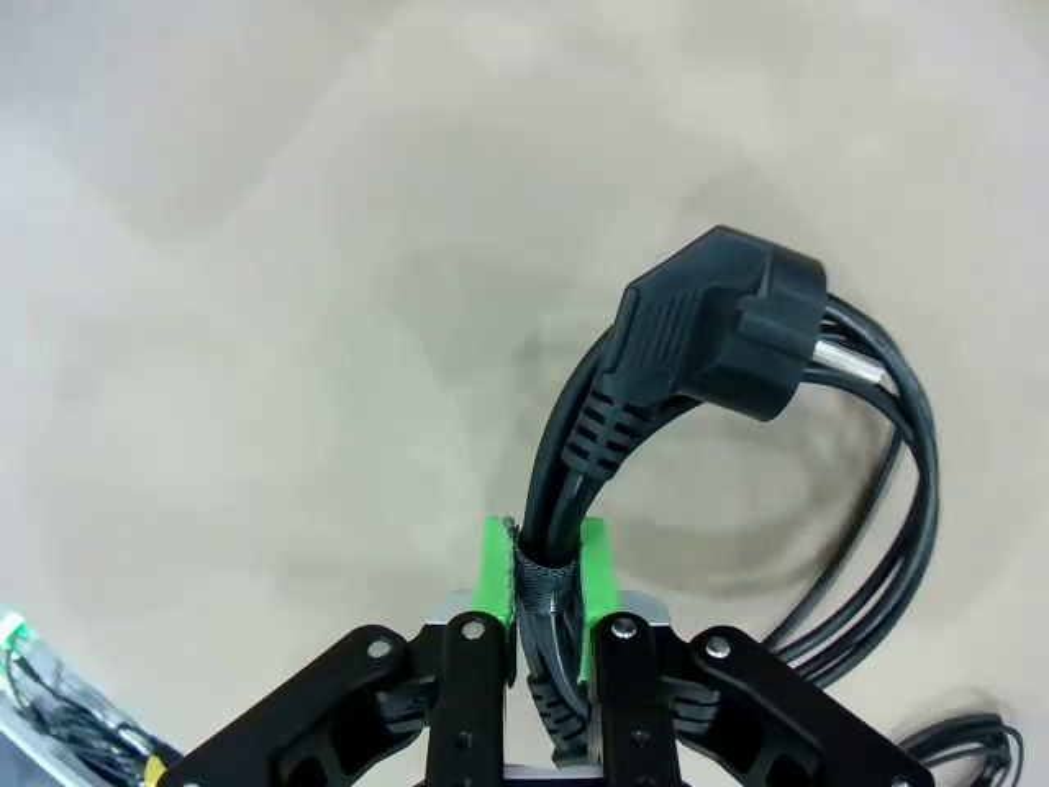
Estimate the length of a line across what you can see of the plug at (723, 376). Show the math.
Physical size ≈ 3.8 cm
Endpoints: (610, 332), (787, 401)
Size in pixels = √((787 - 610)² + (401 - 332)²) = 190 px
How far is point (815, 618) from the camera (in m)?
0.215
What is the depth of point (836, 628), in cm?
19.8
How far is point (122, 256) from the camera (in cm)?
18.5
